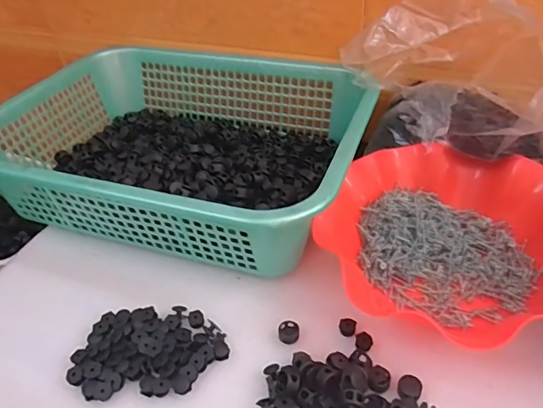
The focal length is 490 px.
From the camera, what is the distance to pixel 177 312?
0.42 meters

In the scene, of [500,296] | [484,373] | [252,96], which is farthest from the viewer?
[252,96]

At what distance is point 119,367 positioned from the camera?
376mm

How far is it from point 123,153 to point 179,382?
32.2cm

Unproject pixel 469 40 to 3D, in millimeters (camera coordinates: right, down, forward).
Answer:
(210, -174, 518)

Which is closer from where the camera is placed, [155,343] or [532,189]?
[155,343]

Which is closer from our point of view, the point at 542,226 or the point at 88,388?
the point at 88,388

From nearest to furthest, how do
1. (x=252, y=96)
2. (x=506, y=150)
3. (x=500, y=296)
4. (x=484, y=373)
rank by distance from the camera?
1. (x=484, y=373)
2. (x=500, y=296)
3. (x=506, y=150)
4. (x=252, y=96)

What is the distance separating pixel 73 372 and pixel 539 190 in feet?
1.39

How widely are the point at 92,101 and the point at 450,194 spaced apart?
0.47 metres

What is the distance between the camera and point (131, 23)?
26.74 inches

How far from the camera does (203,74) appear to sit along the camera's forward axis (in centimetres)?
64.6

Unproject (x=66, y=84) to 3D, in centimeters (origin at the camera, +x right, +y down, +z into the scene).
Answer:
(-25.6, -15.0, 60.9)

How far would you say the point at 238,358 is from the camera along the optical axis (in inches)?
15.26

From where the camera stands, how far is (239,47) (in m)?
0.63

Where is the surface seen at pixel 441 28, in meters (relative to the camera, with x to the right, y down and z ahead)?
(0.174, -0.180, 0.500)

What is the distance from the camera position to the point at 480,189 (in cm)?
47.5

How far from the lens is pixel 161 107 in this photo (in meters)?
0.68

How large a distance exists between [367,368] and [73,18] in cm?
61.9

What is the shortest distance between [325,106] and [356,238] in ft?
0.69

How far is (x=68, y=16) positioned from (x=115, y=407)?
21.94 inches

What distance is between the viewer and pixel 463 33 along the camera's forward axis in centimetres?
51.8

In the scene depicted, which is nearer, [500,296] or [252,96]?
[500,296]
